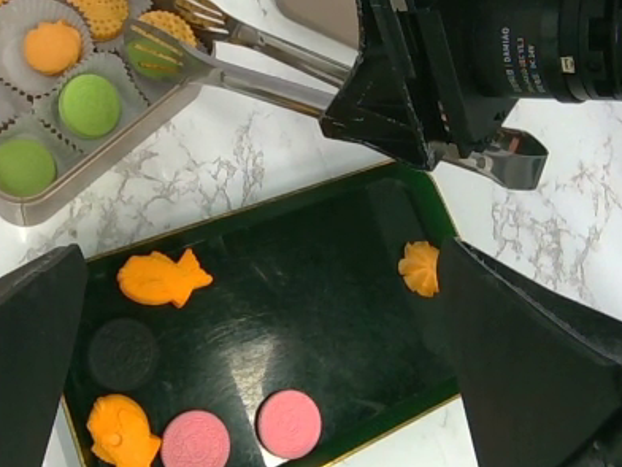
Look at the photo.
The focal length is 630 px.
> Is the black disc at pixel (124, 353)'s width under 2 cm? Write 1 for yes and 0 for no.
0
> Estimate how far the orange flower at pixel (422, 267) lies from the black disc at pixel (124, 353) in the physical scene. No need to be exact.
Around 23 cm, point to point.
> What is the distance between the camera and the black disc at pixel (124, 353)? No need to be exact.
40 cm, roughly.
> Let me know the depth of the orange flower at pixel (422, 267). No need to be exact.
48 cm from the camera.
